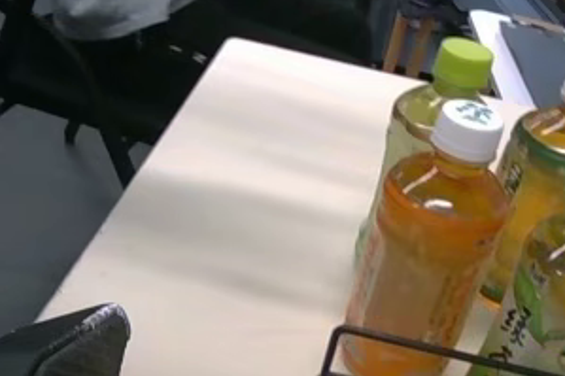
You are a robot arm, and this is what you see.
How wide is the lime cap near (462, 61) from the gripper's point of view, in centimetres? A rough figure will do.
The width across the lime cap near (462, 61) works out to 3cm.
Does the white cap near (465, 133) fit in 7cm of space side to side? Yes or no?
yes
Is the lime cap near (462, 61) nearer to the camera than the white cap near (465, 133), or the other way round?
Of the white cap near (465, 133) and the lime cap near (462, 61), the shallower in depth is the white cap.
